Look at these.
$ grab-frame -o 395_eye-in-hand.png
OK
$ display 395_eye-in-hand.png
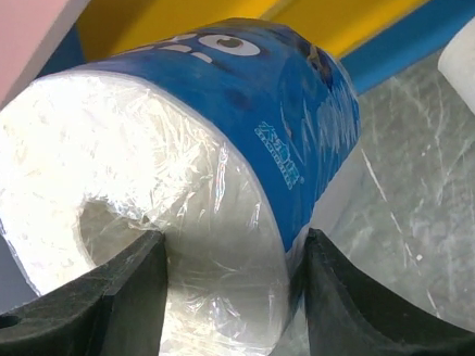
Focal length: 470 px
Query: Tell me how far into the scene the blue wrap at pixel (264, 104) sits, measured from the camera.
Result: About 5.5 inches.
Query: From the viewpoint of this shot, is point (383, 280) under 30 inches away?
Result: Yep.
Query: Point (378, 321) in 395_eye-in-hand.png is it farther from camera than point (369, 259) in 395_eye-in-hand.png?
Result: Nope.
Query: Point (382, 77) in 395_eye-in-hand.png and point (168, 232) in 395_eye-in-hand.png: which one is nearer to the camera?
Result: Point (168, 232) in 395_eye-in-hand.png.
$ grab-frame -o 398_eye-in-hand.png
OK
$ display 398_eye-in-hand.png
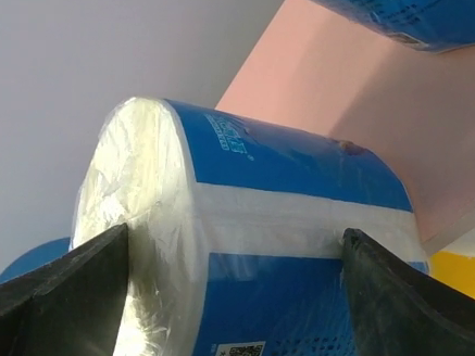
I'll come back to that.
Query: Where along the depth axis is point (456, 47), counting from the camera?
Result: About 6.9 inches.
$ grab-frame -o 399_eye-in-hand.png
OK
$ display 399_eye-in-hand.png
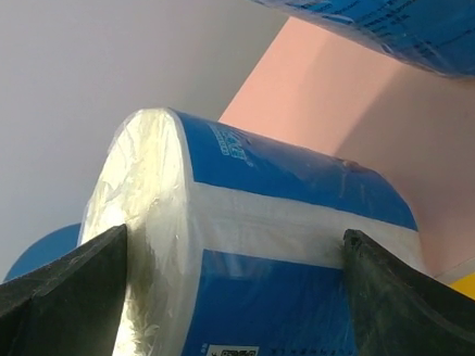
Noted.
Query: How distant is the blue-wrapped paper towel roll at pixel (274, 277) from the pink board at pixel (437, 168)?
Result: About 3.4 inches.
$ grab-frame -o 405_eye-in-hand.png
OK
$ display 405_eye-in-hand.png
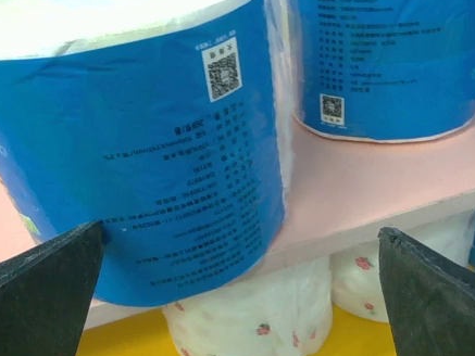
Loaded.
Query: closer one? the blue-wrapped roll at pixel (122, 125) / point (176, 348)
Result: The blue-wrapped roll at pixel (122, 125).
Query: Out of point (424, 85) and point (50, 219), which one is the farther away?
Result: Point (424, 85).
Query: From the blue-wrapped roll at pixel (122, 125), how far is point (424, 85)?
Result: About 6.0 inches.
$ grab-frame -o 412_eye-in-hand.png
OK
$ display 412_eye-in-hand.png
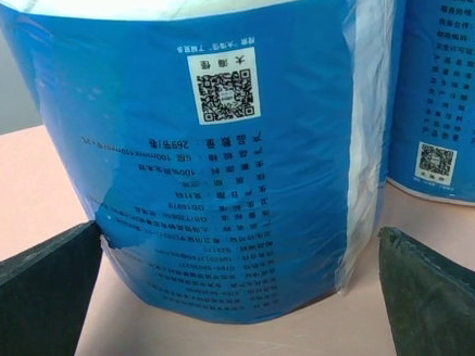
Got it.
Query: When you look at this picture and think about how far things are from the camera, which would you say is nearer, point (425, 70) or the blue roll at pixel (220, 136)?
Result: The blue roll at pixel (220, 136).
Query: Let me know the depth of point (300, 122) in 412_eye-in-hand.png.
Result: About 4.1 inches.
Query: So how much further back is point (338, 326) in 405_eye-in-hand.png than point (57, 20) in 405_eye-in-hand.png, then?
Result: About 7.1 inches.
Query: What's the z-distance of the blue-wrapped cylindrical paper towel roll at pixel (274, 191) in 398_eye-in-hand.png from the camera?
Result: About 5.5 inches.
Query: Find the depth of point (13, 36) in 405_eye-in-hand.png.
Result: About 4.8 inches.
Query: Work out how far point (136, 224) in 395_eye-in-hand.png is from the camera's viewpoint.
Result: About 5.5 inches.
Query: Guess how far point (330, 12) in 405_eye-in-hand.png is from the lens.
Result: About 8.3 inches.
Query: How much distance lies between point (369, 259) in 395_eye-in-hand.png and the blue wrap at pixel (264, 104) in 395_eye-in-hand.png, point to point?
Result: About 19.8 inches.
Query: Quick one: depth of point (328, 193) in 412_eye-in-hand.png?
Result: About 4.9 inches.
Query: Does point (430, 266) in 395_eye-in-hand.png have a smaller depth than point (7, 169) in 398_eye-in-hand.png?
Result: Nope.
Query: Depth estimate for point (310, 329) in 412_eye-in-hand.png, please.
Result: About 5.7 inches.
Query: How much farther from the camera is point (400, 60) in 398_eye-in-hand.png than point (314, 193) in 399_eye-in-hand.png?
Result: 2.2 inches.
